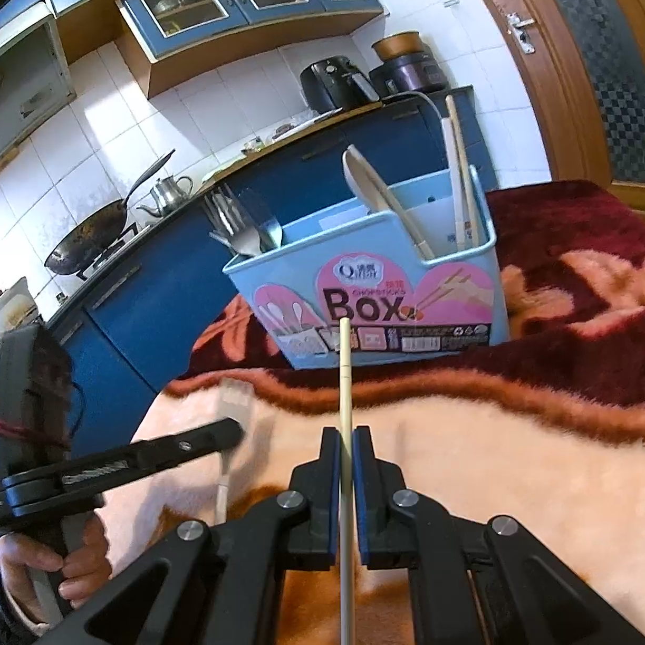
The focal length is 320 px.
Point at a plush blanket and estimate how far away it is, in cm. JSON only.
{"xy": [612, 426], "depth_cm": 11.9}
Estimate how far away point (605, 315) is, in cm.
16.5
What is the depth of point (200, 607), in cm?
5.0
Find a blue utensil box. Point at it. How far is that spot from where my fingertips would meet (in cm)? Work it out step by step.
Where the fingertips would meet: at (344, 443), depth ~ 12.9 cm
Blue utensil box: at (342, 260), depth ~ 18.9 cm
Ahead = object depth - fingertip depth = 18.9 - 12.9 = 6.0 cm
Right of the fingertips ~ -0.1 cm
Down from the fingertips ~ -9.3 cm
Straight-line distance = sqrt(ahead**2 + right**2 + down**2) = sqrt(6.0**2 + (-0.1)**2 + (-9.3)**2) = 11.1 cm
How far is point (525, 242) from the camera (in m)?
0.269
